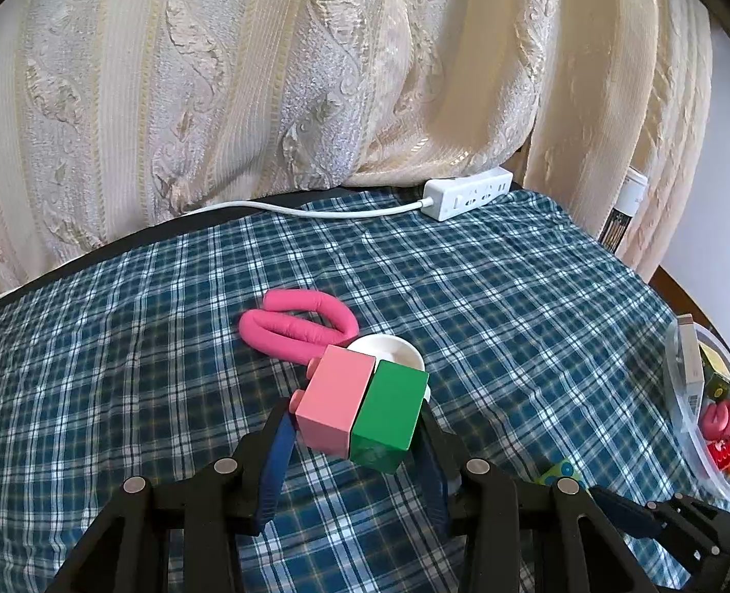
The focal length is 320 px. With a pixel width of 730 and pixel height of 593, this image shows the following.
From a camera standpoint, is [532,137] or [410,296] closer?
[410,296]

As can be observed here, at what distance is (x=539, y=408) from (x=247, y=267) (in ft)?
0.89

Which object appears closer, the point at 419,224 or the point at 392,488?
the point at 392,488

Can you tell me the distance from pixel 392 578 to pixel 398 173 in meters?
0.39

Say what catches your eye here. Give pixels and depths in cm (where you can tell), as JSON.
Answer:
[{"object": "pink-and-green block", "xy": [362, 409], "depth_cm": 9.8}, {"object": "white lid", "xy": [390, 353]}]

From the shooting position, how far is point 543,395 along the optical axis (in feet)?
0.63

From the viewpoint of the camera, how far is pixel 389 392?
0.10 metres

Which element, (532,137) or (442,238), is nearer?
(442,238)

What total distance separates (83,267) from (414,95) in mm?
486

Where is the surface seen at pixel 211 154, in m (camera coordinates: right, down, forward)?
(-0.170, -0.164, 0.301)

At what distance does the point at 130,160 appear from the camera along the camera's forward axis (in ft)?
0.85

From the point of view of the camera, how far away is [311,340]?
0.20 metres

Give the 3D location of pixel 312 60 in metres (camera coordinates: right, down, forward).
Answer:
(-0.044, -0.216, 0.226)

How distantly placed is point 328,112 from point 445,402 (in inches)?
11.07

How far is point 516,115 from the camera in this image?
11.57 inches

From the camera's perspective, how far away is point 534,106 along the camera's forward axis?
0.30 metres

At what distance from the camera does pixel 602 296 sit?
28.4 cm

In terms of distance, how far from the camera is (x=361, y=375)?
0.353 ft
